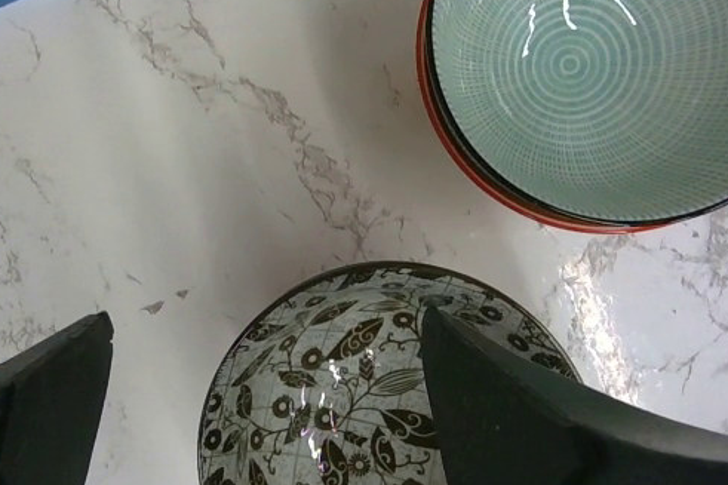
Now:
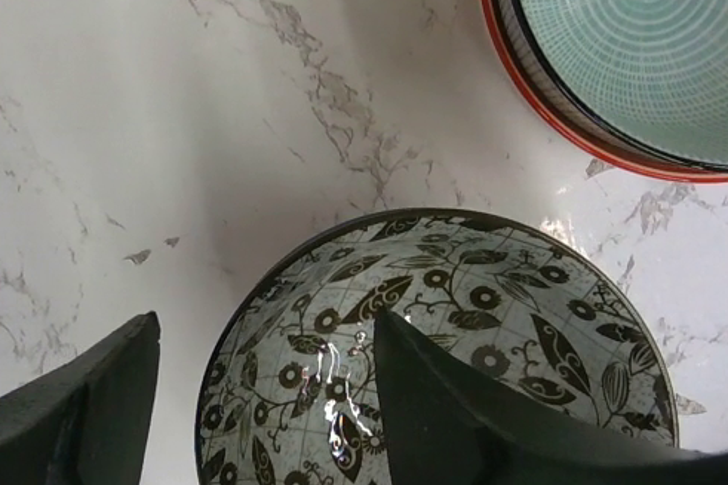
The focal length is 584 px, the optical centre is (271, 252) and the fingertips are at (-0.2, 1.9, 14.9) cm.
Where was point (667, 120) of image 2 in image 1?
[588, 181]
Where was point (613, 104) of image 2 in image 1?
[542, 169]
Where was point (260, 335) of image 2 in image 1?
[252, 370]
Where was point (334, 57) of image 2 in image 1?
[316, 132]
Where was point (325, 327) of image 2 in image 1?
[311, 363]
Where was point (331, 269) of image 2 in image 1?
[310, 313]
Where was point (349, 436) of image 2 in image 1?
[336, 460]
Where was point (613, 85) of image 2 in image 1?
[543, 152]
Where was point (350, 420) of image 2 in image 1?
[337, 446]
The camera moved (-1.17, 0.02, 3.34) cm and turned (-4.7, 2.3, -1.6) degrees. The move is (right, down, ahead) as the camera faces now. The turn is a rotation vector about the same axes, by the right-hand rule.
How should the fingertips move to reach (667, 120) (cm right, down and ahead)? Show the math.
Same point in image 1: (588, 181)
Lens distortion: small
Without the rotation = (588, 181) rotated by (4.7, -2.3, 1.6) degrees = (565, 142)
Parallax in x = 565 − 667 = -102 px
Pixels from centre = 565 − 271 = 294 px
Depth = (focal length × move right − pixels from centre × move ahead) ÷ parallax = (584 × (-1.17) − 294 × 3.34) ÷ (-102) = (-683.28 − 981.96) ÷ (-102) = -1665.24 ÷ (-102) = 16.3 cm
Right of the camera ≈ 11.3 cm
Down from the camera ≈ -3.7 cm
Offset = (right, down, depth) − fingertips = (11.3, -3.7, 16.3) − (-0.2, 1.9, 14.9) = (11.5, -5.6, 1.4) cm
Would closing now pinch that exact spot? no
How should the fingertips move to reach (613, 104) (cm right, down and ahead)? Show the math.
Same point in image 1: (542, 169)
Lens distortion: small
Without the rotation = (542, 169) rotated by (4.7, -2.3, 1.6) degrees = (521, 129)
Parallax in x = 521 − 613 = -92 px
Pixels from centre = 521 − 271 = 250 px
Depth = (focal length × move right − pixels from centre × move ahead) ÷ parallax = (584 × (-1.17) − 250 × 3.34) ÷ (-92) = (-683.28 − 835) ÷ (-92) = -1518.28 ÷ (-92) = 16.5 cm
Right of the camera ≈ 9.8 cm
Down from the camera ≈ -4.3 cm
Offset = (right, down, depth) − fingertips = (9.8, -4.3, 16.5) − (-0.2, 1.9, 14.9) = (10.0, -6.2, 1.6) cm
Would closing now pinch that exact spot? no
